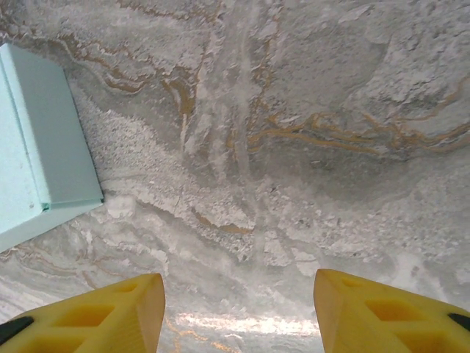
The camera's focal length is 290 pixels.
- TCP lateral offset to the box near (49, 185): left: 108 millimeters
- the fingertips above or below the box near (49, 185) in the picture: below
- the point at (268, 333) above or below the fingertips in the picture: below
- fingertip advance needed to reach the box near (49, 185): 76 millimeters
